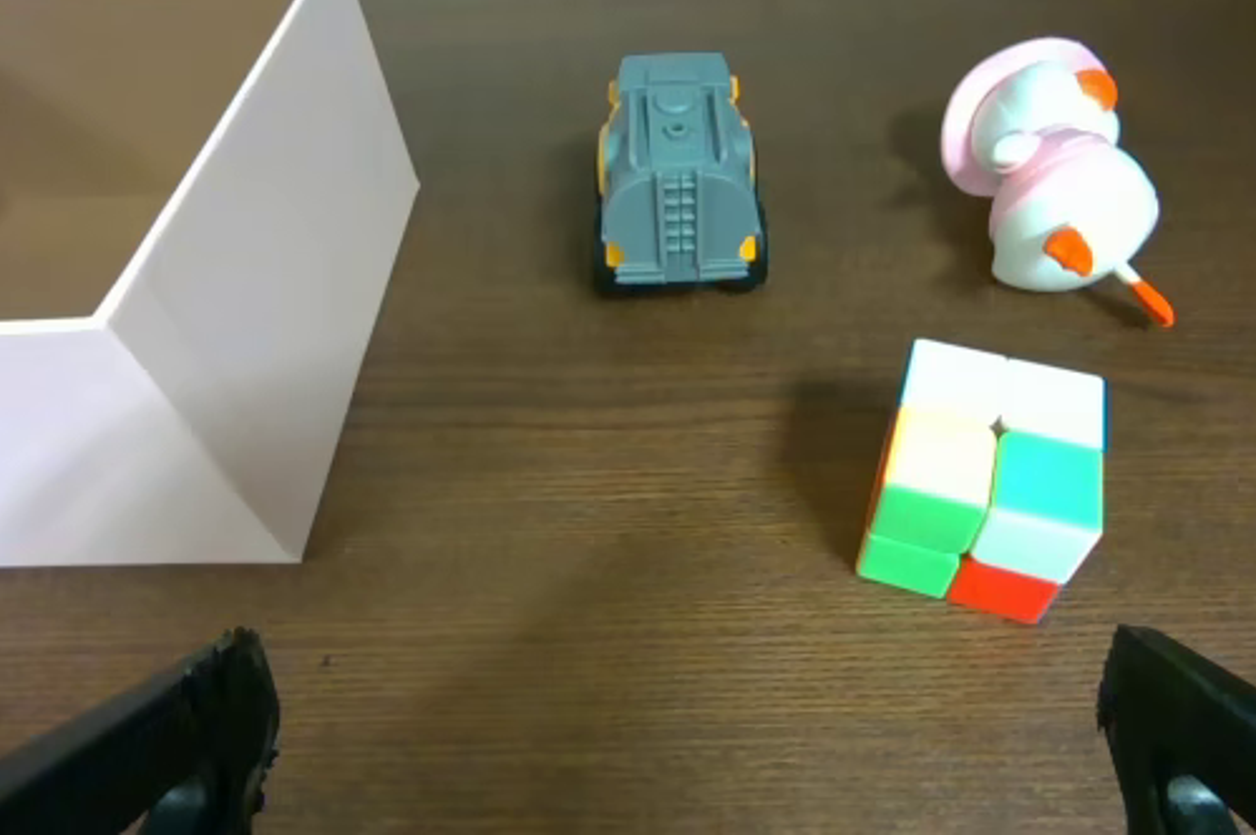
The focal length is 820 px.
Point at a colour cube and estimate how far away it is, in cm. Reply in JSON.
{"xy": [990, 481], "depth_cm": 19.3}
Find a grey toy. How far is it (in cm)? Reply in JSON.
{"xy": [683, 235], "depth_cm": 26.8}
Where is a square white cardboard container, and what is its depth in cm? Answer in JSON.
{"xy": [147, 179], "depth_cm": 35.6}
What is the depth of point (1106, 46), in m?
0.421
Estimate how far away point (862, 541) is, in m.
0.240
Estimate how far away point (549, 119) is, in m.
0.394
